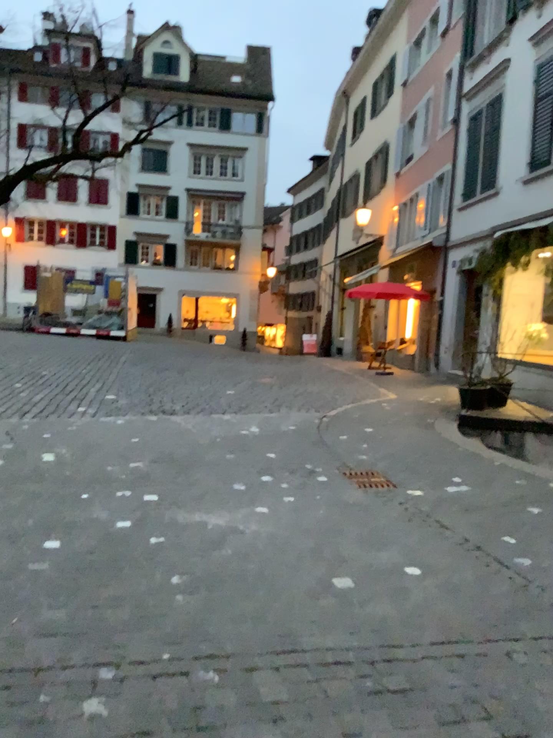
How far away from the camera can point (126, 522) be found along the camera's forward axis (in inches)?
151

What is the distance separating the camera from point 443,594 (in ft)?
10.3

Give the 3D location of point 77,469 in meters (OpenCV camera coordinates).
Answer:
(-1.57, 0.87, 4.82)

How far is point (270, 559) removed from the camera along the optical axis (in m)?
3.43

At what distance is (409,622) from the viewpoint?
2799mm

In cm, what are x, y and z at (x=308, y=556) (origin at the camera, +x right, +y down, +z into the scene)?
(19, 114, 352)

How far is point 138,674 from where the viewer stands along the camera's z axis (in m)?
2.21

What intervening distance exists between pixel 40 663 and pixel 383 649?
1.36 metres

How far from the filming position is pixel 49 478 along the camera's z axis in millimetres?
4539

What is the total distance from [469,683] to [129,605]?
147cm

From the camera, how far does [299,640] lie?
2561 millimetres

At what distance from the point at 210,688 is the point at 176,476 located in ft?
9.41

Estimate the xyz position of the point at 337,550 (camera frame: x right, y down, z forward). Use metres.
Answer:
(0.37, 1.15, 3.66)

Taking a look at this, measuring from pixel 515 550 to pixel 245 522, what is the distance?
175 cm

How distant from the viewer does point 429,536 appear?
4.03 m

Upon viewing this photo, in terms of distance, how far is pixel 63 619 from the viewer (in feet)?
8.40
